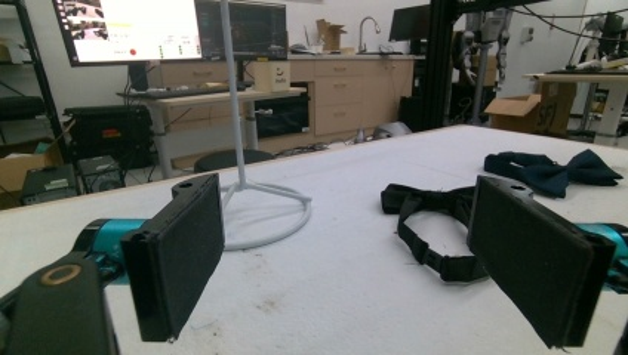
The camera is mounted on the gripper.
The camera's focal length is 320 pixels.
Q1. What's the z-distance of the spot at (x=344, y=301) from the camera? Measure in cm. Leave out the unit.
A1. 19.5

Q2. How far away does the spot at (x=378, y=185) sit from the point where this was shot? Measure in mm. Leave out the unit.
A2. 374

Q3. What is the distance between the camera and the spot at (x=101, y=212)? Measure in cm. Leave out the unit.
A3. 31.9

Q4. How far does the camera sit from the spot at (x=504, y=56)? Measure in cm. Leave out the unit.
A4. 344.1

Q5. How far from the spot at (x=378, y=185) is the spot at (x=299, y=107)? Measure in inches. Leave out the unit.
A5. 108.2

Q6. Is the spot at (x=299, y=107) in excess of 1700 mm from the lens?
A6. Yes

